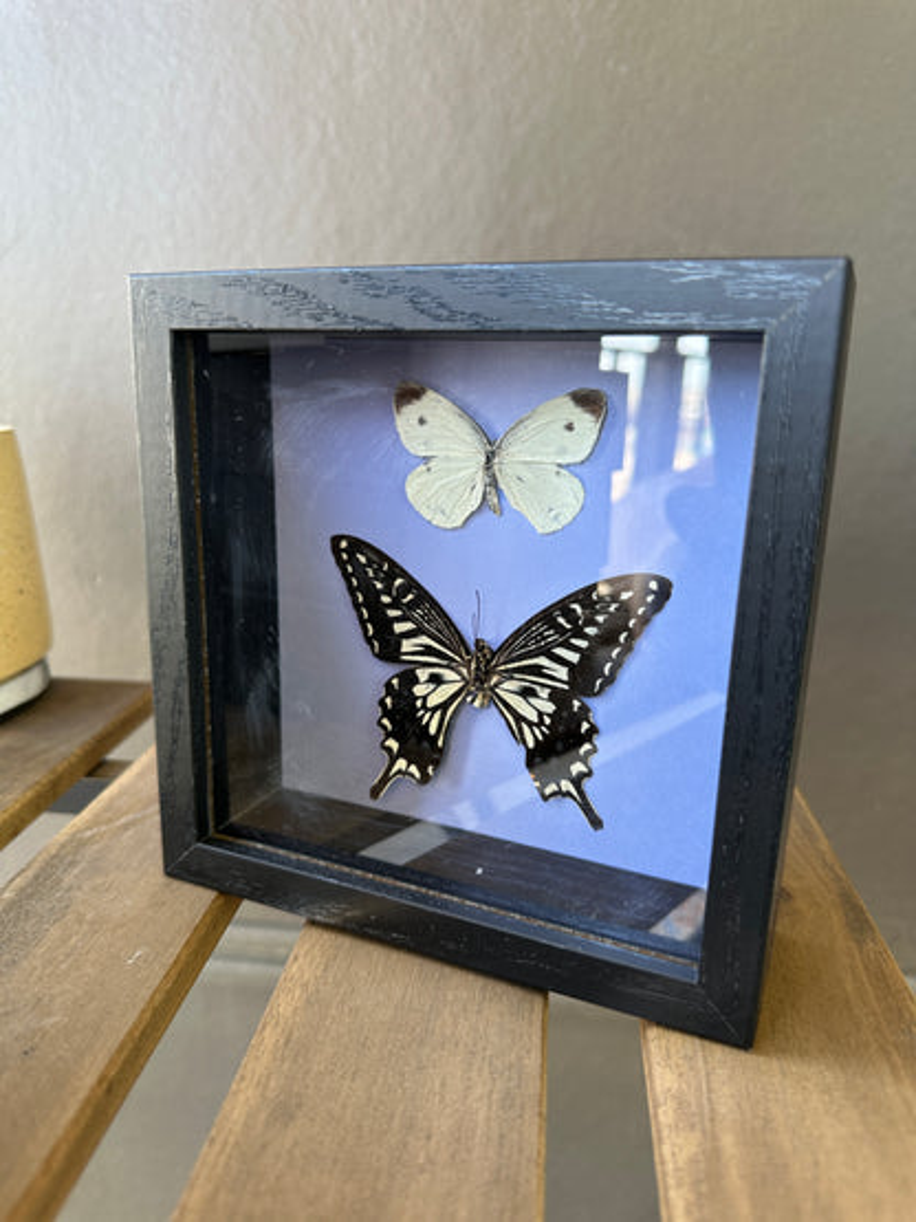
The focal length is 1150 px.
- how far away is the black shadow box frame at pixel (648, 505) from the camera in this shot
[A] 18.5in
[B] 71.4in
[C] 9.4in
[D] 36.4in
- [C]
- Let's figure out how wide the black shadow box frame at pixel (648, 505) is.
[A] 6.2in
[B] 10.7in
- [A]
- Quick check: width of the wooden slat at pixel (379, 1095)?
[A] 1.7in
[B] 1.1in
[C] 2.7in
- [C]
